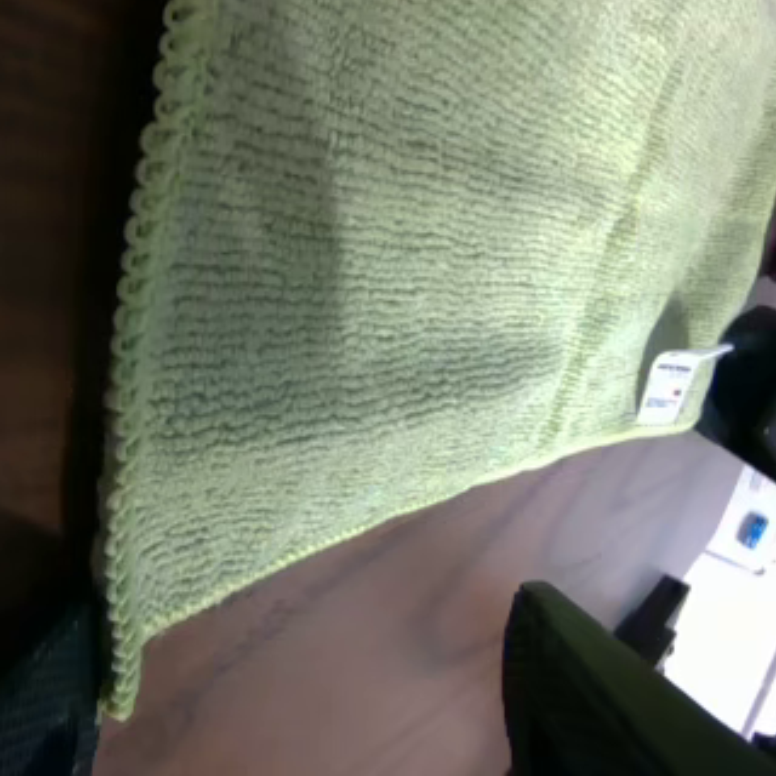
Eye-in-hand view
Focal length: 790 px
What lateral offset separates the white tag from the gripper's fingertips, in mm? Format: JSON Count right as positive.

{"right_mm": 135}

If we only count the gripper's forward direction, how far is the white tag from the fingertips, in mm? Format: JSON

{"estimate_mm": 175}

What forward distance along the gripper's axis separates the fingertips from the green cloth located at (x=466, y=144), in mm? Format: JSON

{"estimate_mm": 56}

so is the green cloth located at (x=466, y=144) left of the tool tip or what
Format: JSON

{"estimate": false}

